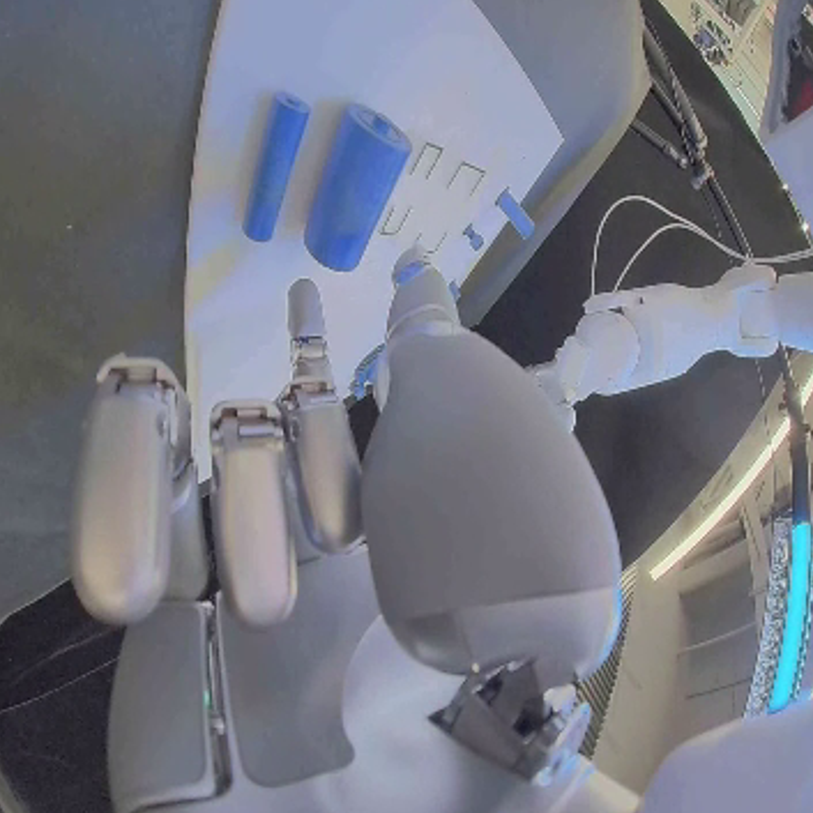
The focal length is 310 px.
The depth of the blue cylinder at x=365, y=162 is 12.1 centimetres.
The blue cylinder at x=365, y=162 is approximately 3.0 centimetres in width.
